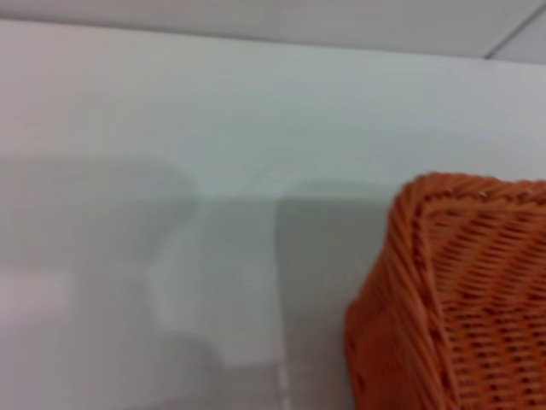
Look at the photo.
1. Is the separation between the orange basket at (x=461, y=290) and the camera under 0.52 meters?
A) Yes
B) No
A
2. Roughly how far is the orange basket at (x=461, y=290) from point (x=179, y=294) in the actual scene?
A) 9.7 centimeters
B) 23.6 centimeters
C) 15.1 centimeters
C
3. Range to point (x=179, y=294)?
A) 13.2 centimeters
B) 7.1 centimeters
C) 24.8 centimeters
C
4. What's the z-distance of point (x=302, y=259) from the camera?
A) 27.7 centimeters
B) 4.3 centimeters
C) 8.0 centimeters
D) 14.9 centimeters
A
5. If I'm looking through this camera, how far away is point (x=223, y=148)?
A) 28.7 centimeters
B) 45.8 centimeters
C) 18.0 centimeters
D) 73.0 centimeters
A
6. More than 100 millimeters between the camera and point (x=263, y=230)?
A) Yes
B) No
A
